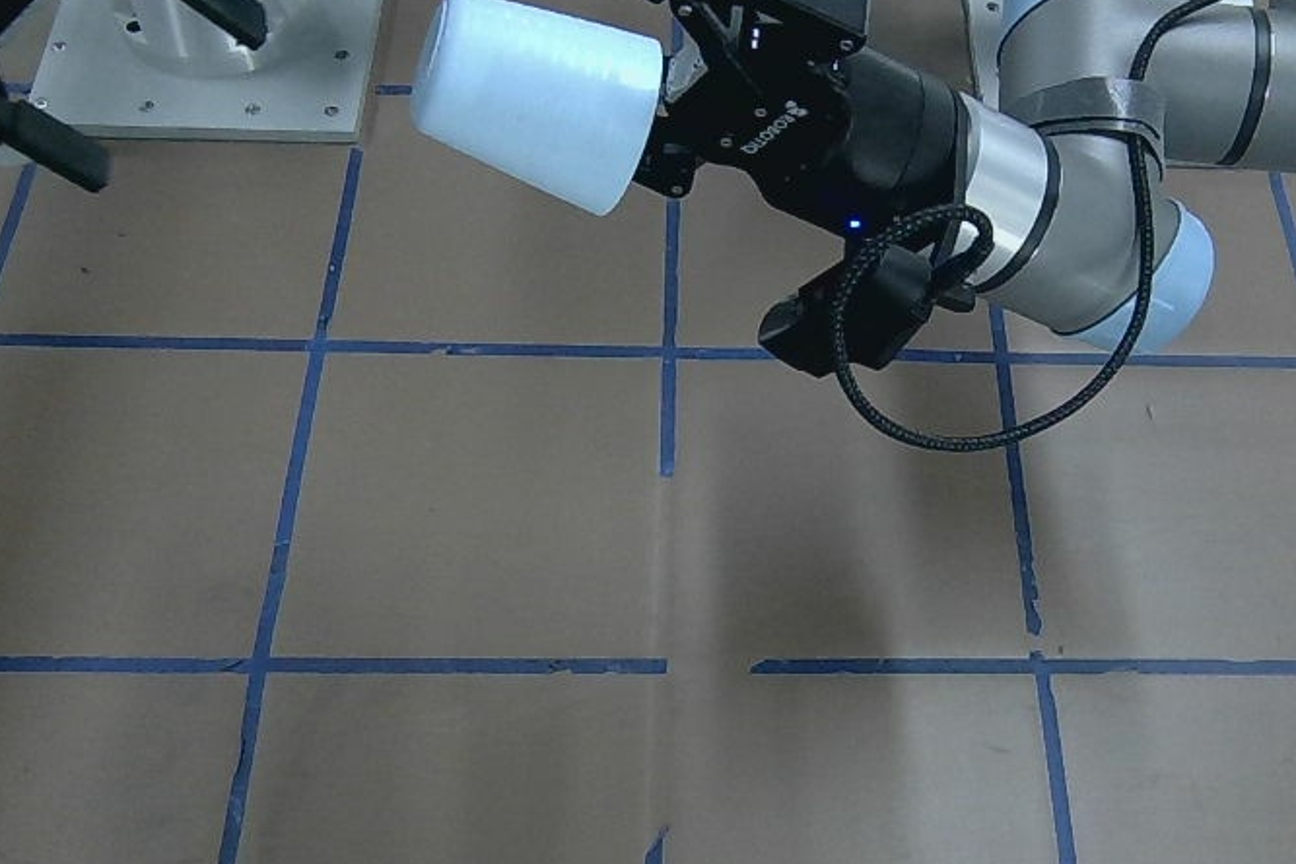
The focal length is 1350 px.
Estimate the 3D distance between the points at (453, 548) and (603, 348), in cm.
18.2
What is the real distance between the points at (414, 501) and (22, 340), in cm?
31.2
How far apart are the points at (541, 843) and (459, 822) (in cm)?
5.0
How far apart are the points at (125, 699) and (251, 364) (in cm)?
24.8
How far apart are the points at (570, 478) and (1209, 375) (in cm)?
46.8
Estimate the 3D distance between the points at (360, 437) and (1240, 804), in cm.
62.1
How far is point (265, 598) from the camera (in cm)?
86.3
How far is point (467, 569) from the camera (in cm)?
87.9
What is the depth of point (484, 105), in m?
0.525
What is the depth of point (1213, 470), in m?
0.943
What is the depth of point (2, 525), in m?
0.877
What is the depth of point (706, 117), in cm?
54.1
